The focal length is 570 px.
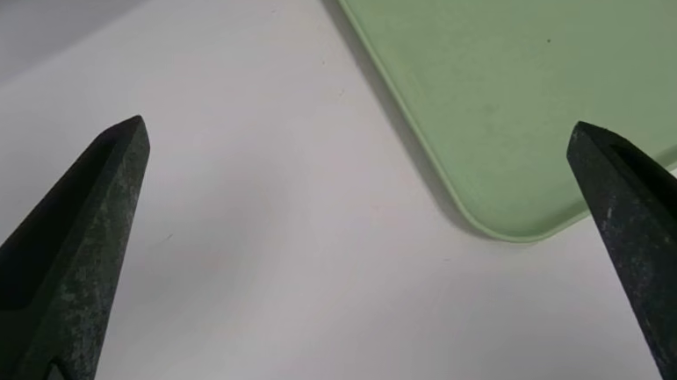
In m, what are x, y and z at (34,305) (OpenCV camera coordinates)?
(-0.039, 0.015, 0.072)

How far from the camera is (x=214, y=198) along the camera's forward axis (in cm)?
31.3

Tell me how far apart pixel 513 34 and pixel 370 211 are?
12.3 cm

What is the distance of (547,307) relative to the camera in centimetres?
29.7

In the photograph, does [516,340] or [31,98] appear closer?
[516,340]

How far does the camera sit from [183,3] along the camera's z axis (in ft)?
1.055

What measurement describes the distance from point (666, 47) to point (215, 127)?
0.245 meters

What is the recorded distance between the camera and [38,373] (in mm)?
70

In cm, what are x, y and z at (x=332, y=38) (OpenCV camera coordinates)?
(-0.4, -8.5, 31.4)

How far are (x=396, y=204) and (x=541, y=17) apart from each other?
0.417ft

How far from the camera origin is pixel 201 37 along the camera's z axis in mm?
319

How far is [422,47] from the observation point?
12.11 inches

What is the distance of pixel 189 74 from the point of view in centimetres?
31.8

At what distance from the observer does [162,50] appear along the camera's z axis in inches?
12.62

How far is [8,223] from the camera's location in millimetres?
320

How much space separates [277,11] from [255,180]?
97 mm

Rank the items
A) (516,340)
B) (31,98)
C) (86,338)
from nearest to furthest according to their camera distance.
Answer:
(86,338), (516,340), (31,98)

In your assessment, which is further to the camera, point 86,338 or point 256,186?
point 256,186

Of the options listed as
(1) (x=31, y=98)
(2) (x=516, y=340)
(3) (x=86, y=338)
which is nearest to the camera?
(3) (x=86, y=338)

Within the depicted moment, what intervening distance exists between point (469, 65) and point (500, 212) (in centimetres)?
8.0

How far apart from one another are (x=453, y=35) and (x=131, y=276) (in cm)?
22.2

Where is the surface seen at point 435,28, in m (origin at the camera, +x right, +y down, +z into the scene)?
(0.053, -0.089, 0.308)
